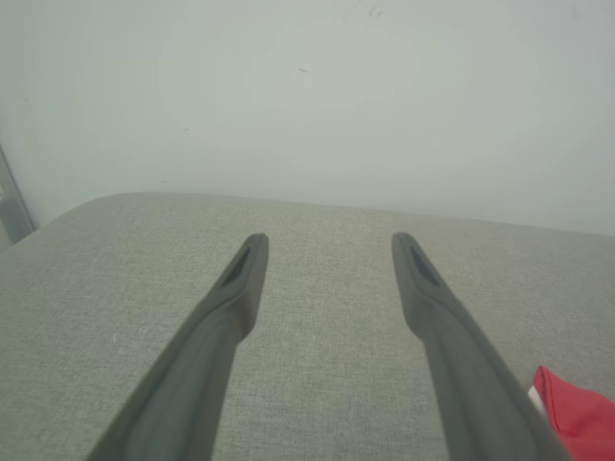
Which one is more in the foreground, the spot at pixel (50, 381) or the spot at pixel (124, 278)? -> spot at pixel (50, 381)
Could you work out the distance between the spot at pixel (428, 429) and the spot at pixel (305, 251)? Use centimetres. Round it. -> 20
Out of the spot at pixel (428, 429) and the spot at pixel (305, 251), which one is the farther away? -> spot at pixel (305, 251)
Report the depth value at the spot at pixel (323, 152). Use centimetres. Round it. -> 58
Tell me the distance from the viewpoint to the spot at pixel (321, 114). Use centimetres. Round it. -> 55
